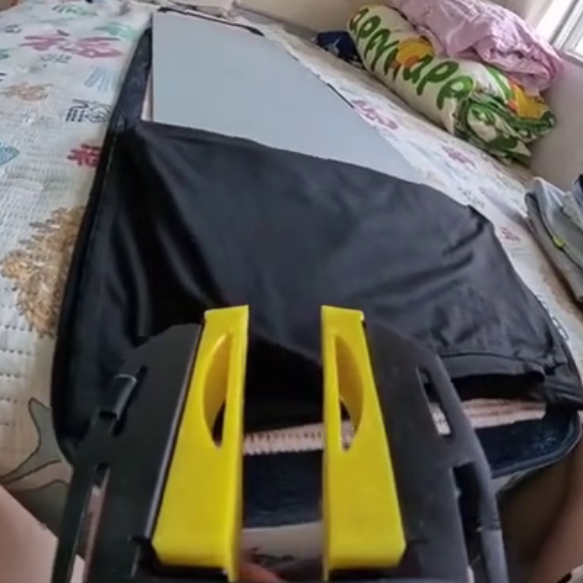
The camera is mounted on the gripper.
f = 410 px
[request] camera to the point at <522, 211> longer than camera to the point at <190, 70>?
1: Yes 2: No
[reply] 1
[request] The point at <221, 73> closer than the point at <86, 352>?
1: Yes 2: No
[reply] 2
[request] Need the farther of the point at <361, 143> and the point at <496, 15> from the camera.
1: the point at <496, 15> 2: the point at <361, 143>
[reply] 1
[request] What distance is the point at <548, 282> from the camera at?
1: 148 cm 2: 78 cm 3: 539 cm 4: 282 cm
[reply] 2
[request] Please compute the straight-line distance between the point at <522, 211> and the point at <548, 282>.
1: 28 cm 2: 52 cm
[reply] 2
